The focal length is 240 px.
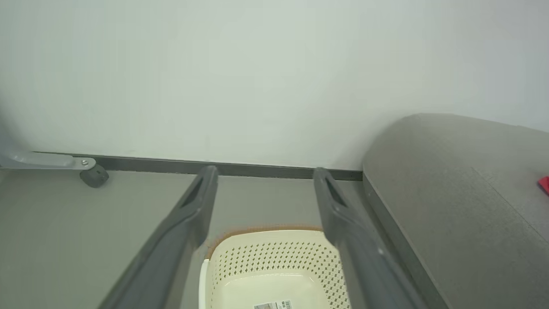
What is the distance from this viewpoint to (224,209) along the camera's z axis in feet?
2.176

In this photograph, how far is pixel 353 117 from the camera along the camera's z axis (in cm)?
71.3

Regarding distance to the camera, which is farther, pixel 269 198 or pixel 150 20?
pixel 269 198

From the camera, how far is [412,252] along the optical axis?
56.5 cm

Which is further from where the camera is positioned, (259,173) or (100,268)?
(259,173)

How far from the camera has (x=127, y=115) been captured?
0.585 metres

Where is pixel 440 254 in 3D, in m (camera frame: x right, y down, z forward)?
(0.349, 0.210, 0.502)

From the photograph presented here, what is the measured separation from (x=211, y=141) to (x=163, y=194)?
0.660ft

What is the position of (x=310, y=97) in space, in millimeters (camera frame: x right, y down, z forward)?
(95, -149, 648)

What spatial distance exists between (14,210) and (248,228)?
56.4 centimetres

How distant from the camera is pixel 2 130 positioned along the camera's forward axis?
50.0cm

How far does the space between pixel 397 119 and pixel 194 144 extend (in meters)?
0.605

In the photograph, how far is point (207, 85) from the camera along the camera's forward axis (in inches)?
22.75

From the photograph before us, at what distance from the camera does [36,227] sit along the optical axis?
0.494 meters

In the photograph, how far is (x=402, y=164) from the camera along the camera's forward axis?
0.624m

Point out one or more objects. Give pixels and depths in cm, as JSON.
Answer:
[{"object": "seat", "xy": [467, 199], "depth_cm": 47.5}, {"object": "basket", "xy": [224, 259], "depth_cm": 46.9}]

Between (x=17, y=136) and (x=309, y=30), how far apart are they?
76.4cm
